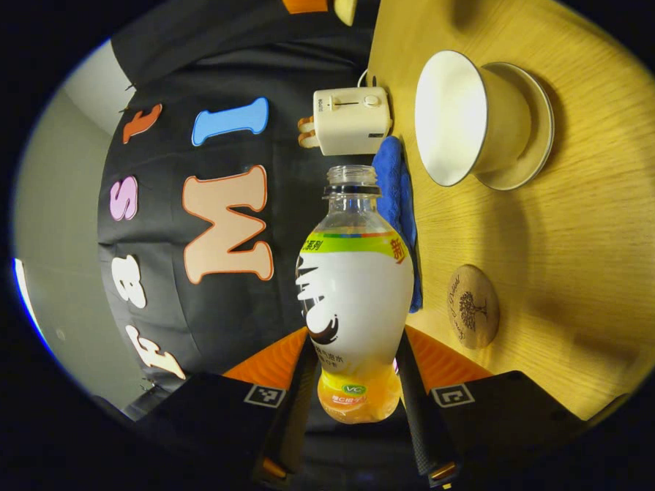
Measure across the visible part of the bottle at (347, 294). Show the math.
Physical size ≈ 5.0 cm
Endpoints: (298, 294), (411, 294)
Apparent size = 411 - 298 = 113 px
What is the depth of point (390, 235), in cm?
10.3
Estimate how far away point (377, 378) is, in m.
0.104
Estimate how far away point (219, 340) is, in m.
0.587
